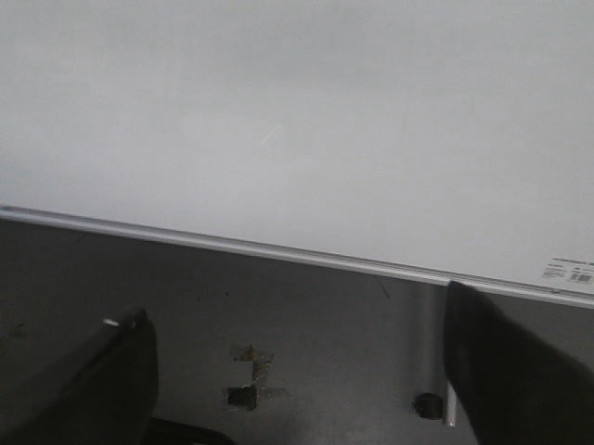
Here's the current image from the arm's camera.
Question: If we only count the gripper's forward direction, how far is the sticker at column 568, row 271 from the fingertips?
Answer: 26.6 cm

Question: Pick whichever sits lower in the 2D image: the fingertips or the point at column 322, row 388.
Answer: the point at column 322, row 388

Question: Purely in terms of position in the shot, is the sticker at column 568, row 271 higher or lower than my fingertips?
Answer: higher

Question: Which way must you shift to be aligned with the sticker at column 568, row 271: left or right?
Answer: right

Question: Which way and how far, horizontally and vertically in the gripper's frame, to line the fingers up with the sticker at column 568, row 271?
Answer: 23.6 cm right / 12.1 cm down

